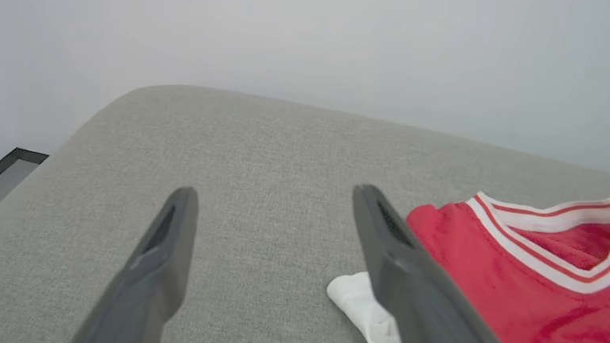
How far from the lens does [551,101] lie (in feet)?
1.967

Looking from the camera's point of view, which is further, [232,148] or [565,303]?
[232,148]

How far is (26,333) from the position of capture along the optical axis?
21.9 cm

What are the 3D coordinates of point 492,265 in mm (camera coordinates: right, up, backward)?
(121, -61, -269)

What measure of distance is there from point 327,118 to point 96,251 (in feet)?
0.923

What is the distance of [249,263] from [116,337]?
0.213 meters

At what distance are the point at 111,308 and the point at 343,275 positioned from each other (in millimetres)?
211

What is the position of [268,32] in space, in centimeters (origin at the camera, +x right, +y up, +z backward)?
(-5.3, 20.2, -55.5)

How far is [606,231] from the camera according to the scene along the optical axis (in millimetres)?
337

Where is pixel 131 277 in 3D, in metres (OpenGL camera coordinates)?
(-0.033, -0.020, -0.074)

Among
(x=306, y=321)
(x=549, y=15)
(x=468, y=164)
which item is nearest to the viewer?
(x=306, y=321)

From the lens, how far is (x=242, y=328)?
24.0 centimetres

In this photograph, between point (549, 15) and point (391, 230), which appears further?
point (549, 15)

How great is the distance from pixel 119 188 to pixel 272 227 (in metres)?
0.134

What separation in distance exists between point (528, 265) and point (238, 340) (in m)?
0.191

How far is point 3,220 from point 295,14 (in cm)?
42.2

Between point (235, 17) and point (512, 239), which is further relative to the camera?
point (235, 17)

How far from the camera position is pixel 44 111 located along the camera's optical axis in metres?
0.696

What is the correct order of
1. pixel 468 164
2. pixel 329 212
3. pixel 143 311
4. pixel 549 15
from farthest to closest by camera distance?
pixel 549 15 → pixel 468 164 → pixel 329 212 → pixel 143 311

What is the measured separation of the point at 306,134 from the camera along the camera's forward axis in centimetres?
42.0

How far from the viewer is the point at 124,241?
0.907 feet

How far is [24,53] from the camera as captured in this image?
0.621m

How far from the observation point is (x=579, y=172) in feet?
1.460
